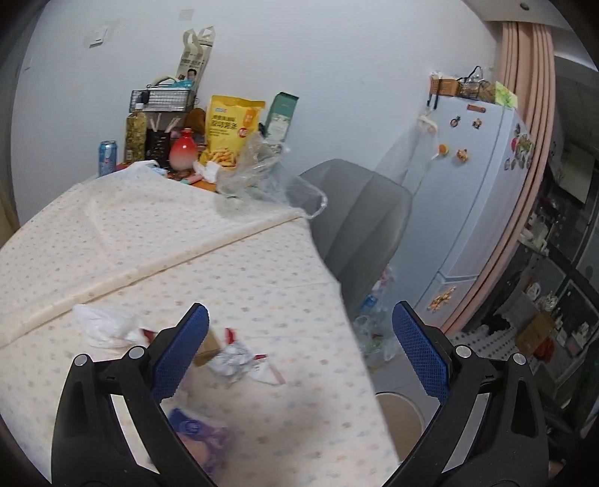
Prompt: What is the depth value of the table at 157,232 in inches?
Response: 14.7

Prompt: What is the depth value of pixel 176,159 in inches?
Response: 25.9

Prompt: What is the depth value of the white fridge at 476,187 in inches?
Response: 29.9

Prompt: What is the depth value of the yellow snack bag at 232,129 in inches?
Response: 27.6

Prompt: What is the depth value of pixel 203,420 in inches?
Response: 5.9

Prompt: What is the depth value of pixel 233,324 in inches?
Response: 10.5

